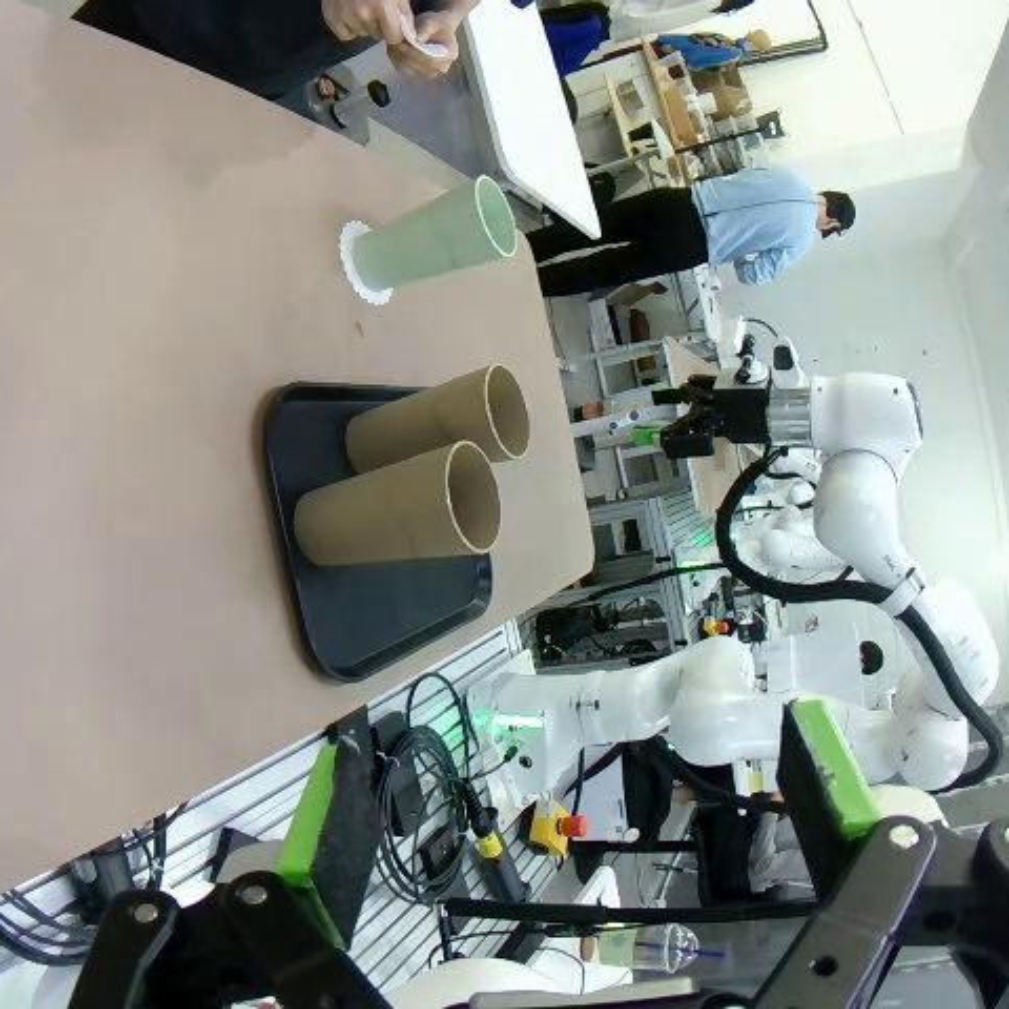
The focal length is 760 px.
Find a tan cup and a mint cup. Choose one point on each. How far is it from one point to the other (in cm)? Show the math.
Tan cup: pixel (427, 505), depth ≈ 54.9 cm
Mint cup: pixel (465, 230), depth ≈ 69.3 cm
Difference across the image ≈ 26.6 cm
Depth difference = 69.3 − 54.9 = 14.4 cm
Distance = √(difference across the image² + depth difference²) = √(26.6² + 14.4²) = 30.2 cm
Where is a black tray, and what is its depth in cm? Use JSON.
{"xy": [366, 614], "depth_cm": 68.1}
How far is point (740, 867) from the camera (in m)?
2.973
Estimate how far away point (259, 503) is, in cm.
58.5
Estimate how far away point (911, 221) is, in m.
3.956
